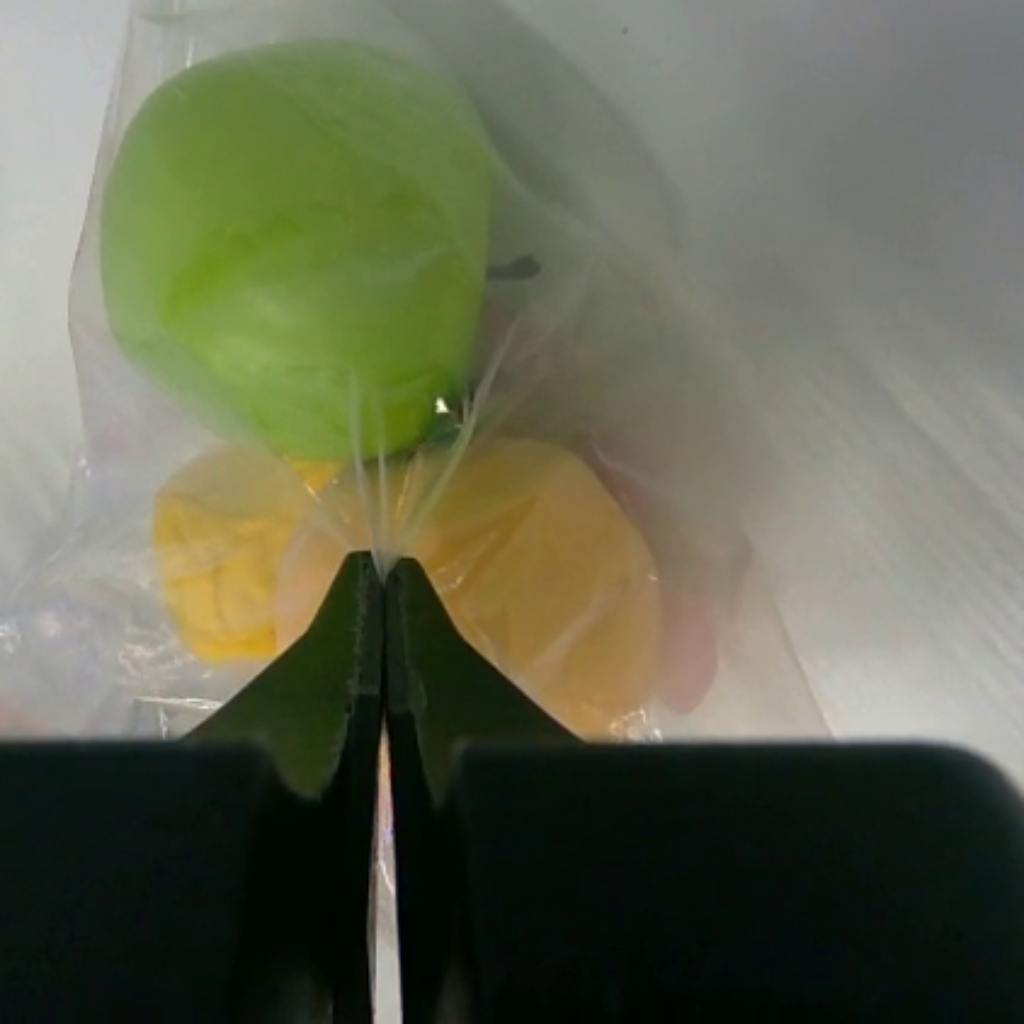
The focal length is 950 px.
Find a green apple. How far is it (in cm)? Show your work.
Pixel: (302, 185)
Endpoints: (274, 448), (312, 40)
Apparent size = √((312 - 274)² + (448 - 40)²) = 410 px
Real size ≈ 7.3 cm
Distance from the camera = focal length · real size / apparent size = 950 · 7.3 / 410 = 16.9 cm
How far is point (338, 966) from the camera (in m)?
0.066
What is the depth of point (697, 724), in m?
0.216
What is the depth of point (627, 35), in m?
0.173
